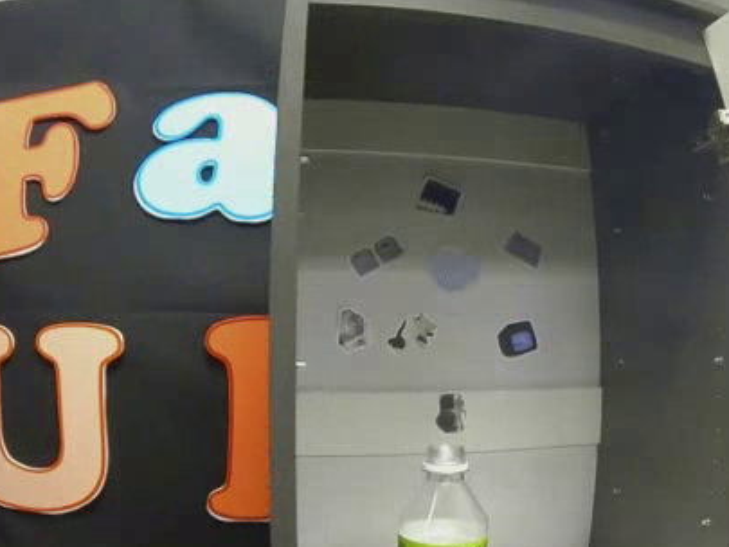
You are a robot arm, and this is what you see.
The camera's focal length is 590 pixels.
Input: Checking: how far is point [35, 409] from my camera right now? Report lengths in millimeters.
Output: 679 millimeters.
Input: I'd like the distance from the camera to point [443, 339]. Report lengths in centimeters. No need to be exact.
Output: 61 centimeters.
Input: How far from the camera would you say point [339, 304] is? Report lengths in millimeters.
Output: 610 millimeters.
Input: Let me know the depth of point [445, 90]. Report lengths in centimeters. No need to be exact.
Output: 61 centimeters.
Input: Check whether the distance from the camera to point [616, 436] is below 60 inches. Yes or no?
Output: Yes.
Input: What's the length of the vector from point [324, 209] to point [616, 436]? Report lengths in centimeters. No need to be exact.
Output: 44 centimeters.
